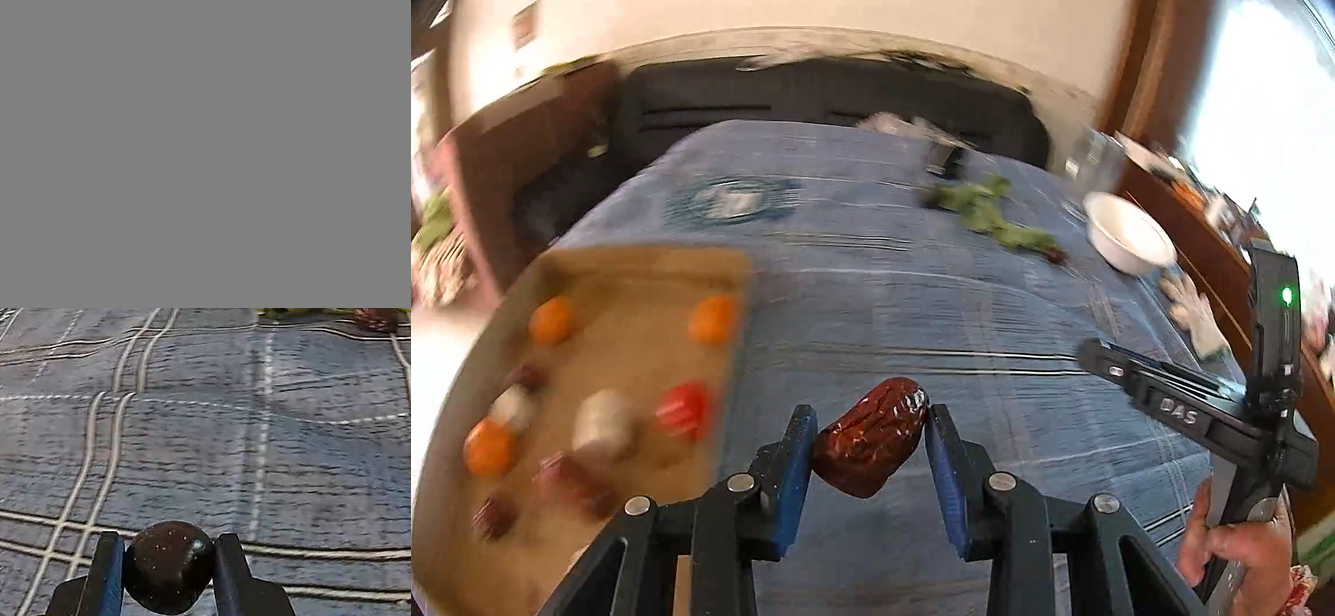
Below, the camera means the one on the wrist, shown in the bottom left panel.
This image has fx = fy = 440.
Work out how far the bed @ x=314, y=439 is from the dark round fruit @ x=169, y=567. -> 100 mm
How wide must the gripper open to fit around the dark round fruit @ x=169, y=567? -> 24 mm
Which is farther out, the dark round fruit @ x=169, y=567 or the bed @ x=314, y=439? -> The bed
